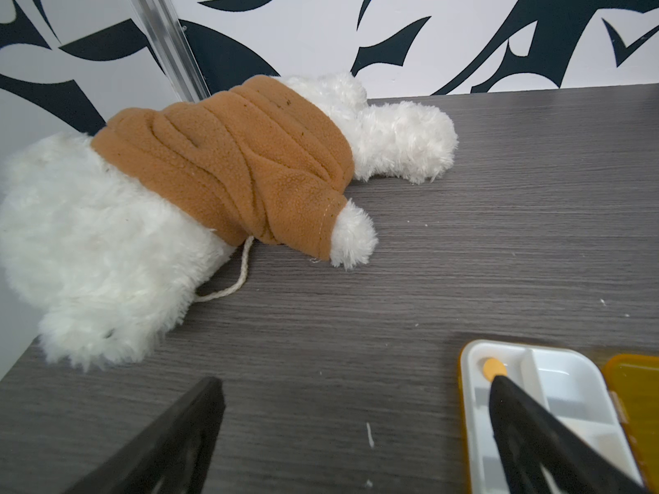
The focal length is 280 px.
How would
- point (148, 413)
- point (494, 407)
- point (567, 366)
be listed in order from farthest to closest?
point (148, 413) → point (567, 366) → point (494, 407)

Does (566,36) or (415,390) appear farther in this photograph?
(566,36)

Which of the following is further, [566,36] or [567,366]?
[566,36]

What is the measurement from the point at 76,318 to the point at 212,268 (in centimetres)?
6.6

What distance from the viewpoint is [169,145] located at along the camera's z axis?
0.541 feet

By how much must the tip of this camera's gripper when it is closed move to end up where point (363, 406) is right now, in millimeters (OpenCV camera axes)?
(12, 33, 54)

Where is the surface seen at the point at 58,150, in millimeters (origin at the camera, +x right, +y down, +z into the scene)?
(-152, -51, 165)

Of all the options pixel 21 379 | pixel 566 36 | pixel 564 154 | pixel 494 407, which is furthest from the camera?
pixel 566 36

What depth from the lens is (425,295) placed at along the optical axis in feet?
0.607

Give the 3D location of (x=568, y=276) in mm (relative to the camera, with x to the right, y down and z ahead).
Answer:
(163, 19, 178)

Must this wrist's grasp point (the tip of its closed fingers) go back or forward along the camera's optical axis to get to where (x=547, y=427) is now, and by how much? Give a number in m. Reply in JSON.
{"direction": "back", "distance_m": 0.029}

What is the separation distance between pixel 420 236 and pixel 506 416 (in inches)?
5.85

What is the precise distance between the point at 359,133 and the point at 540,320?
6.98 inches

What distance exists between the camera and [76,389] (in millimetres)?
180

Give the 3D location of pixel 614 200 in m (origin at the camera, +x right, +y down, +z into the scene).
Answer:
(0.239, -0.036, 0.214)

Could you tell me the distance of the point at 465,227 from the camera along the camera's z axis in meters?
0.219

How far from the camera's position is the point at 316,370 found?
0.546ft

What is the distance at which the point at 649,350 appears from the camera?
144 millimetres

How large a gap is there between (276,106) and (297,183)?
0.187 ft

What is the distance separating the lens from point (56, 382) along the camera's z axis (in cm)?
18.5

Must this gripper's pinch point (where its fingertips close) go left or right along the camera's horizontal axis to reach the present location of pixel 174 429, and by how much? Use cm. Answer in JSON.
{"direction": "left", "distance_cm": 4.7}

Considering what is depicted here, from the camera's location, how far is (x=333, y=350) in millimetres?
172

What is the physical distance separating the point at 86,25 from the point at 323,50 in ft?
0.972

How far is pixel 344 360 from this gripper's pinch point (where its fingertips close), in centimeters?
7.3

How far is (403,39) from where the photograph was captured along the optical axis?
0.364m

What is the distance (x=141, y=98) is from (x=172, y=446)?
0.490 metres

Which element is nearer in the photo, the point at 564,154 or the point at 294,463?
the point at 294,463
